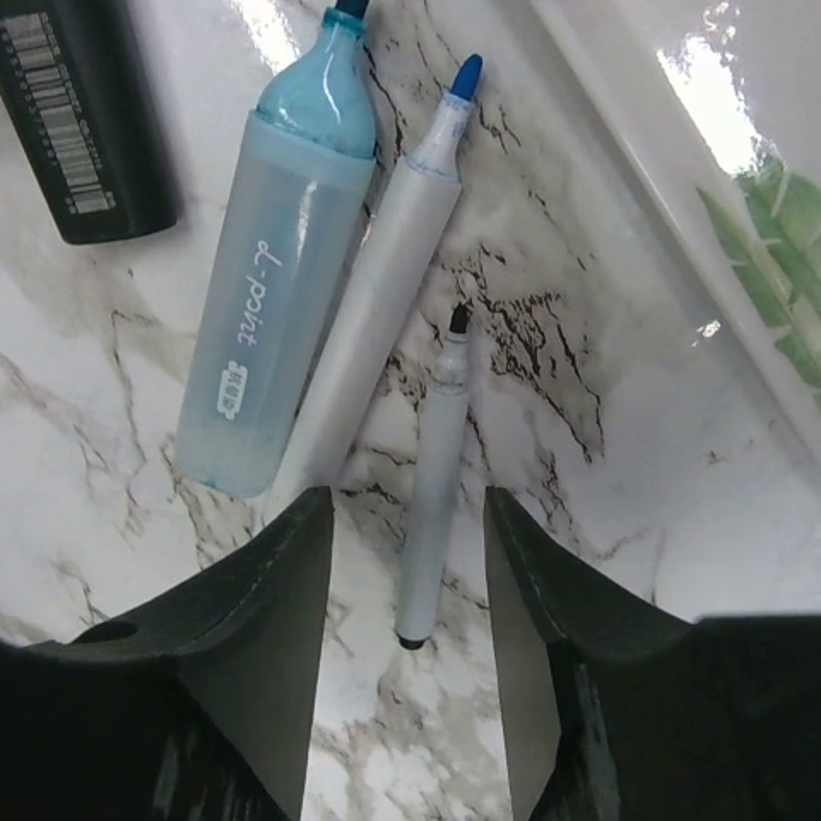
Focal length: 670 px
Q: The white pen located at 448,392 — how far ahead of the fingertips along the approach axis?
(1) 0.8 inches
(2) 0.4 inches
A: (2)
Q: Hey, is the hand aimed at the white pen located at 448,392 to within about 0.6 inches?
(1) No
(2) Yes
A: (1)
